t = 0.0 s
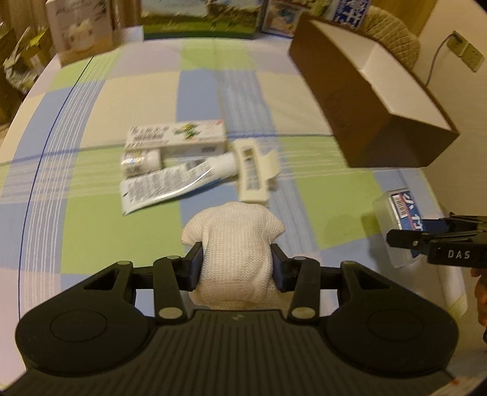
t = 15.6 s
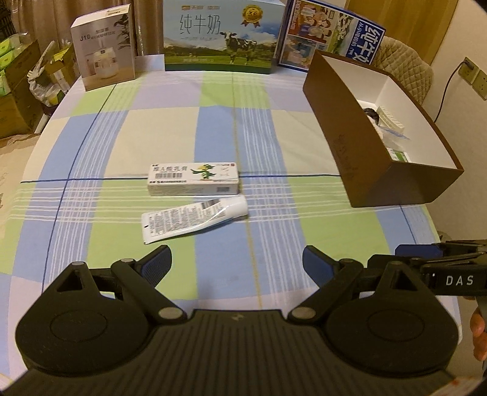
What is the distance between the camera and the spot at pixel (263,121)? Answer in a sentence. The spot at pixel (263,121) sits 42.3 centimetres from the camera.
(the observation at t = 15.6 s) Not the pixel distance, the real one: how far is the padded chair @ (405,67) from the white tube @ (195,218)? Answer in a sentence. The estimated distance from the white tube @ (195,218) to the padded chair @ (405,67) is 87.7 centimetres.
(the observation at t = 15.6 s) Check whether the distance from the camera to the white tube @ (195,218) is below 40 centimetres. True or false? true
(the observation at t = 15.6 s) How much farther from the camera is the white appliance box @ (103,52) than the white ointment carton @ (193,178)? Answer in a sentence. The range offset of the white appliance box @ (103,52) beyond the white ointment carton @ (193,178) is 6.1 centimetres.
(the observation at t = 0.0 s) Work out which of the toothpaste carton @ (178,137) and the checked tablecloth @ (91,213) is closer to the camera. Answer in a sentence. Between the toothpaste carton @ (178,137) and the checked tablecloth @ (91,213), the one closer to the camera is the checked tablecloth.
